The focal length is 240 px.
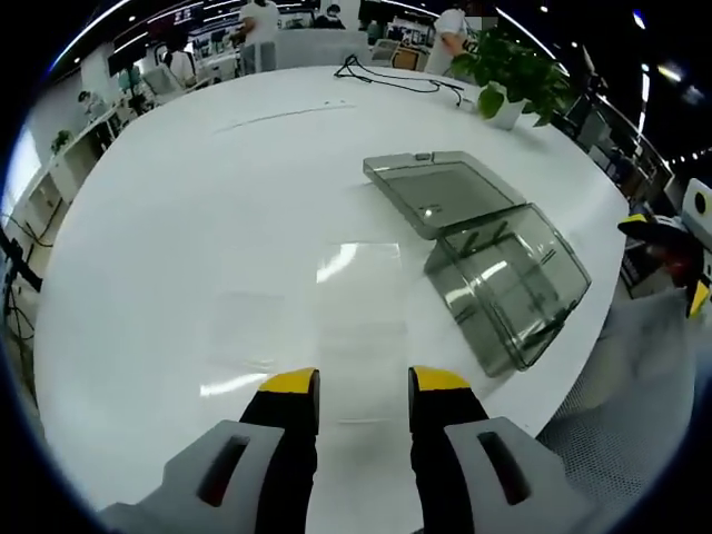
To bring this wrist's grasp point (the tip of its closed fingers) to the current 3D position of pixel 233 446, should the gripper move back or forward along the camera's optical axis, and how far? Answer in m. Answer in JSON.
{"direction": "back", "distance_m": 0.068}

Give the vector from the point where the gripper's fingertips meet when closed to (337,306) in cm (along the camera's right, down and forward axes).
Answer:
(-2.1, -2.9, 5.3)

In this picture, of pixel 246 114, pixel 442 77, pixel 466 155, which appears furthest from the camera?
pixel 442 77

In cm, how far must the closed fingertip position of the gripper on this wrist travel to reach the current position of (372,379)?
3.1

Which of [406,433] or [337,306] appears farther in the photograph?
[337,306]

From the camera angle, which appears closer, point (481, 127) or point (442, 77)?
point (481, 127)

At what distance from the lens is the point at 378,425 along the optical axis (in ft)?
0.413

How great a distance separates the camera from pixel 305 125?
328 mm

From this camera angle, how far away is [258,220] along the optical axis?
0.204 metres

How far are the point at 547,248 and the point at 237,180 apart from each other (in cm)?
36.5

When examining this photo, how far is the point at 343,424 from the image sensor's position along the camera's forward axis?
124 mm

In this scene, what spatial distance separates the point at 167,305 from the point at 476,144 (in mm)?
531

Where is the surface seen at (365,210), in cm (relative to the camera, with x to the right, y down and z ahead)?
(0.3, -5.4, 22.6)

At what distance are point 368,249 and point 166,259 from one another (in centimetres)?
19.7

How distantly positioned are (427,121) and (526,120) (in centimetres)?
83.6

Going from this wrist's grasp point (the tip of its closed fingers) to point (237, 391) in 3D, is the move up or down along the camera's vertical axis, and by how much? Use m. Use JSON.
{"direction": "down", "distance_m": 0.025}

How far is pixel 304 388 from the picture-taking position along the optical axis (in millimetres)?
83

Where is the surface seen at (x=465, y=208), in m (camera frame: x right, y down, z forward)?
(0.101, -0.056, 0.208)

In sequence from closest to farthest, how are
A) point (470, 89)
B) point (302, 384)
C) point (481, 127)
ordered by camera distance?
1. point (302, 384)
2. point (481, 127)
3. point (470, 89)

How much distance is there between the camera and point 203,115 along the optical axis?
367 millimetres

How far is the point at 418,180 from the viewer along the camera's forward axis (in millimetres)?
226

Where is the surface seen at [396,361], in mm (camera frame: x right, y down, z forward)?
(24, 66, 151)

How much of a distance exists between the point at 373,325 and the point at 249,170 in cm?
23.0

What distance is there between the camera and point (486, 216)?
0.184 m

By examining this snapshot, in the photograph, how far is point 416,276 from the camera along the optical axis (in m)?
0.192

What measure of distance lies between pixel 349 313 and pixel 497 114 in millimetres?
640

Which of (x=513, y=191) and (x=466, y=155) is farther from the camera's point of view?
(x=466, y=155)
